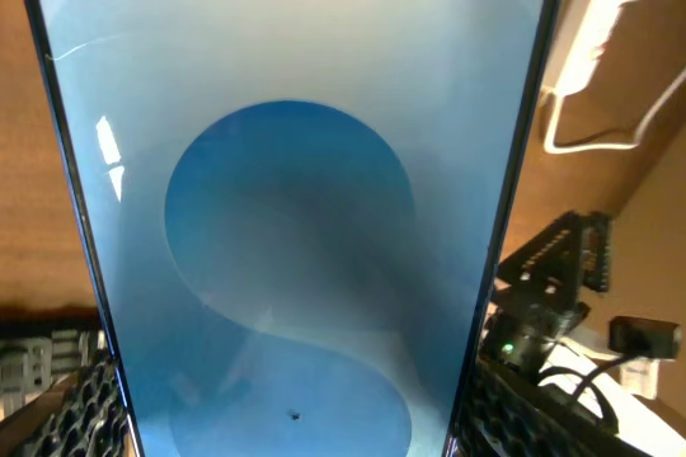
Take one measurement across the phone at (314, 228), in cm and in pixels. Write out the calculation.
True span ≈ 7.7 cm
Endpoints: (80, 228), (503, 228)
Apparent span = 503 − 80 = 423 px
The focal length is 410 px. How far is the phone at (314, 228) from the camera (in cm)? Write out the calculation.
Depth = focal length × true span ÷ apparent span = 410 × 7.7 ÷ 423 = 7.5 cm
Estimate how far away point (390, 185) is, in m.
0.07
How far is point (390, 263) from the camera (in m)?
0.08
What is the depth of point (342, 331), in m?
0.08
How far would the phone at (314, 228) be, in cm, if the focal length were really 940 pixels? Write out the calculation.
Depth = focal length × true span ÷ apparent span = 940 × 7.7 ÷ 423 = 17.1 cm
